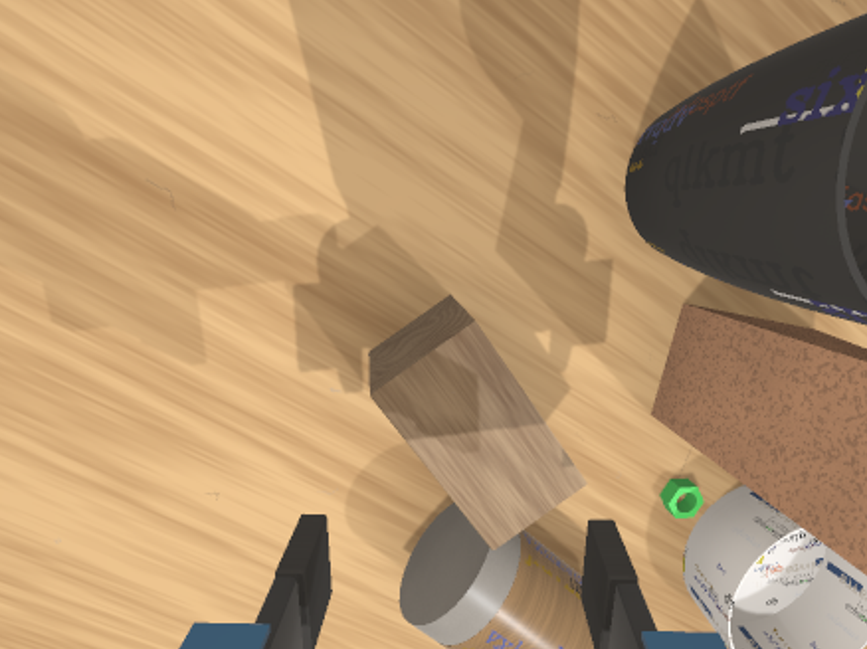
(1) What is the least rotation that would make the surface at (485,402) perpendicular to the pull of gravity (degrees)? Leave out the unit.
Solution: 0
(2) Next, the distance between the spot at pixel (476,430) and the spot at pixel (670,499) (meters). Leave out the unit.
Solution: 0.13
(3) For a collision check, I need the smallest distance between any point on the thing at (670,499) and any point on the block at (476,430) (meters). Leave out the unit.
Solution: 0.07
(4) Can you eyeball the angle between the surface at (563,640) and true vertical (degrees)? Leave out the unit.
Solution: 65
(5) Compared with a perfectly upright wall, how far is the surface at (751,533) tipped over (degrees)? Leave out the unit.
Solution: 3
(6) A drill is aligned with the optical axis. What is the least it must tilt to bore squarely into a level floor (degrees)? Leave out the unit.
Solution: 15
